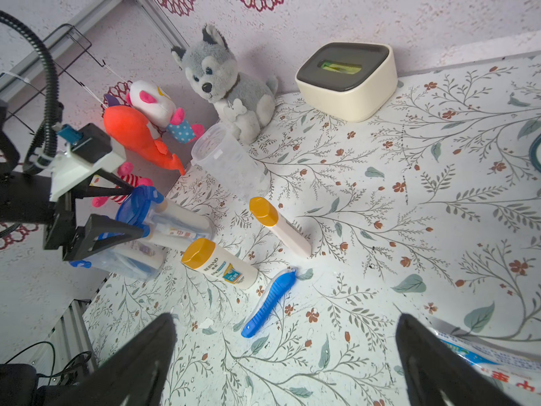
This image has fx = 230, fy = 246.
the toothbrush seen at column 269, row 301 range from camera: 32.1 centimeters.
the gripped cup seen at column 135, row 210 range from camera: 36.8 centimeters.
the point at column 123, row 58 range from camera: 64.8 centimeters.
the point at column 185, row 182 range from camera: 67.5 centimeters.
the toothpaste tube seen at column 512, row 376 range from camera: 17.2 centimeters.
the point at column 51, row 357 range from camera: 58.5 centimeters.
